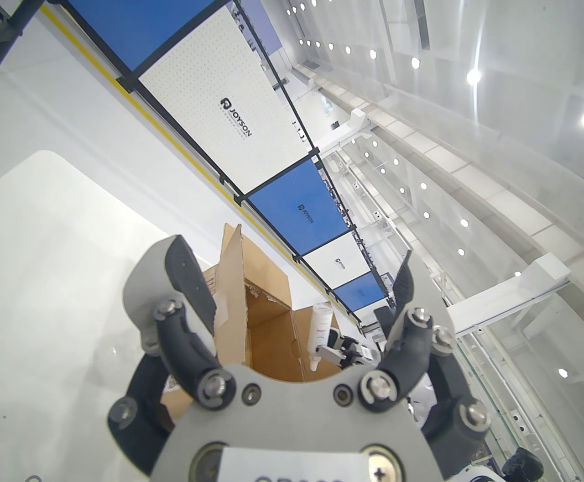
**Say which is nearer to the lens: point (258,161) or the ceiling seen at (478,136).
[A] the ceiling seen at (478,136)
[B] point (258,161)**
B

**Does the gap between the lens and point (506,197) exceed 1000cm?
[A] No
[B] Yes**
A

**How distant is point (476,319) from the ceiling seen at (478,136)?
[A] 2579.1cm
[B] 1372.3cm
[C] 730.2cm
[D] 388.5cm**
D

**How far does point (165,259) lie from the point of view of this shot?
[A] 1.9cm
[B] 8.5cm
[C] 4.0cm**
B

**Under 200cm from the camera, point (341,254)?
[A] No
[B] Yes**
A

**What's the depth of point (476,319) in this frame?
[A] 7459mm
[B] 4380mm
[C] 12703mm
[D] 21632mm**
B

